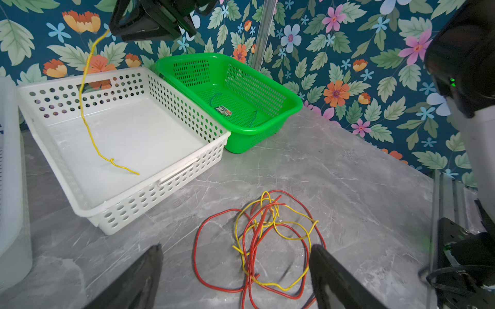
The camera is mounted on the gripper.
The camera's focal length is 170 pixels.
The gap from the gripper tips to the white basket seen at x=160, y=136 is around 38.5 cm.
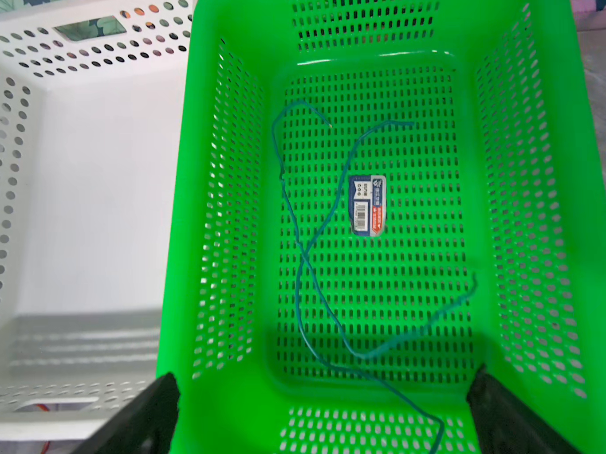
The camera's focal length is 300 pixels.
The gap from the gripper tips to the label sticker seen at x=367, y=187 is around 21.1 cm.
